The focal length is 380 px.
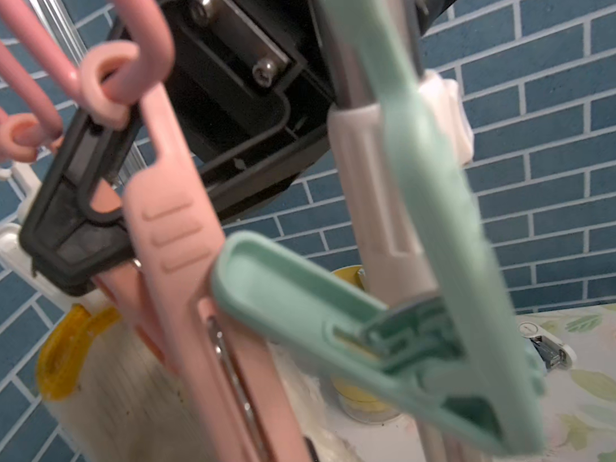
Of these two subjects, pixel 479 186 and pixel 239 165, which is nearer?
pixel 239 165

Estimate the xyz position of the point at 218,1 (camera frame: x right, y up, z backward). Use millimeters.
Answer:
(-22, 52, -90)

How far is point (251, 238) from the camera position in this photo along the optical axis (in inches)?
2.36

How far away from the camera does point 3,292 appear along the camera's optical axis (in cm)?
38.0

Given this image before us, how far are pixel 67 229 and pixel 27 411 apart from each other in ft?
1.405

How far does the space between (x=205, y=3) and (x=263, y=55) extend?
1.7 centimetres

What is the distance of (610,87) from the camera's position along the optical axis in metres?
0.465

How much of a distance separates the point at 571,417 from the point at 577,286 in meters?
0.214

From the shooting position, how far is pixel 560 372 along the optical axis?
47.5 centimetres

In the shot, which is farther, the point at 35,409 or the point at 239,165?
the point at 35,409

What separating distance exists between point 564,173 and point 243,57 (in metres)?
0.539

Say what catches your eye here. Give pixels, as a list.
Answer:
- pink clip (193, 309)

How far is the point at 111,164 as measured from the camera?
8.6 cm

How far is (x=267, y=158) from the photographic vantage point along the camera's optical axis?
0.095 meters

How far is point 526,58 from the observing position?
0.460m

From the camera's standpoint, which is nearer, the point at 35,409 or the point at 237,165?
the point at 237,165

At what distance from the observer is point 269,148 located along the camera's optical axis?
3.87 inches

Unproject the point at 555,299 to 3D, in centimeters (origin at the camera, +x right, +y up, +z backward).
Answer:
(36.0, -9.4, -59.2)
